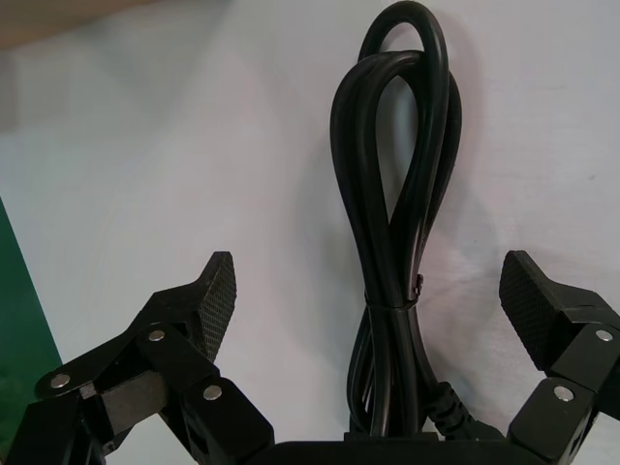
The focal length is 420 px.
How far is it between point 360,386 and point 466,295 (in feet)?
0.196

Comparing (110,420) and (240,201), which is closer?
(110,420)

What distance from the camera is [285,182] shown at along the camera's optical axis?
19.9 centimetres

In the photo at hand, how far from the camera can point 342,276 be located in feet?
0.663

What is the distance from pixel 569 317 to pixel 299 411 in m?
0.179

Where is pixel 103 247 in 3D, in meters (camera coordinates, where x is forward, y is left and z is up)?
(0.279, 0.131, -0.010)

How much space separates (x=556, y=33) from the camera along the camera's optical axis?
0.432 ft

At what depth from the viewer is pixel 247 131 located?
0.199m

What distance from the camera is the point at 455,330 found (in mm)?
184

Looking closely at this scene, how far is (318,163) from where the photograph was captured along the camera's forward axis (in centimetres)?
18.8

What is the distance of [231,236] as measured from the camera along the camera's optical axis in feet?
0.741

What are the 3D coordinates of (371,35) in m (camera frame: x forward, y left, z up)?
(0.151, -0.022, 0.071)

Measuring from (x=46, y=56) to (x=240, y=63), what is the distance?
0.417 ft

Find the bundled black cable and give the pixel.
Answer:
[396,193]

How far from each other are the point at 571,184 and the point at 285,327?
0.504 feet

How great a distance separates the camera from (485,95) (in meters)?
0.148

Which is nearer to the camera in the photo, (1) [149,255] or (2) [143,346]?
(2) [143,346]

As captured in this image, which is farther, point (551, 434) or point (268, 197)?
point (268, 197)
